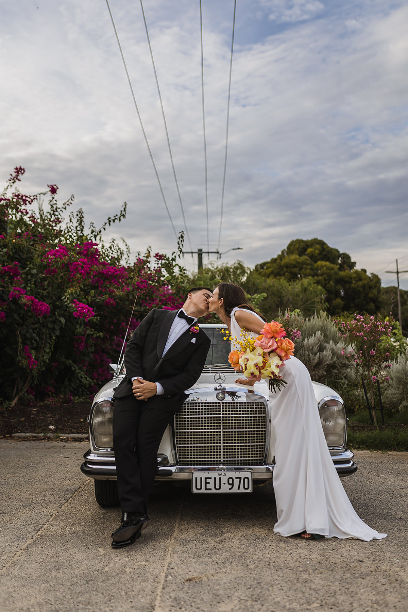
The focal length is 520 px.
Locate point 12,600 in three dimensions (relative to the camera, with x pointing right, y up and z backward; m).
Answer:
(-0.99, -1.53, -2.71)

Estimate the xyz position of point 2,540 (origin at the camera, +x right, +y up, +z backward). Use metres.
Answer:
(-1.39, -1.62, -3.61)

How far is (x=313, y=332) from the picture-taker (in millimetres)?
10430

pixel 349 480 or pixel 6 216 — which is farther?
pixel 6 216

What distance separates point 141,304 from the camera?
978cm

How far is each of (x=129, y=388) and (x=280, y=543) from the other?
1517 millimetres

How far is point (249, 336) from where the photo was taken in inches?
159

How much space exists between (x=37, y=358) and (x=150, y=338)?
16.1 ft

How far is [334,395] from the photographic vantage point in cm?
418

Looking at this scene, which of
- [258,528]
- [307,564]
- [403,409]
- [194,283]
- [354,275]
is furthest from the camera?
[354,275]

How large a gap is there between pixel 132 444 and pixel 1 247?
592 cm

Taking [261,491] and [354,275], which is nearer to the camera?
[261,491]

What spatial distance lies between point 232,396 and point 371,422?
4.76 metres

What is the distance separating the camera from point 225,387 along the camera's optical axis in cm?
407

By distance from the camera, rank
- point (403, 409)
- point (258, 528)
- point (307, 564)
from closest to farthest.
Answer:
point (307, 564), point (258, 528), point (403, 409)

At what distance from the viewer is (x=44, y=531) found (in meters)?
3.80

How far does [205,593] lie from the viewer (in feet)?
9.14

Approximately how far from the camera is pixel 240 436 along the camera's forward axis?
156 inches

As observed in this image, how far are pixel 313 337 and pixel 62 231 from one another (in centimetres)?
514

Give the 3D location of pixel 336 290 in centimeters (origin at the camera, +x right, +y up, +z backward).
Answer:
(930, 113, -3681)

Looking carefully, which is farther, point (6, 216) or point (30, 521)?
point (6, 216)

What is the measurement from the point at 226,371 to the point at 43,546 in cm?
208

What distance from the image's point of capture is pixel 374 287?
37719 mm
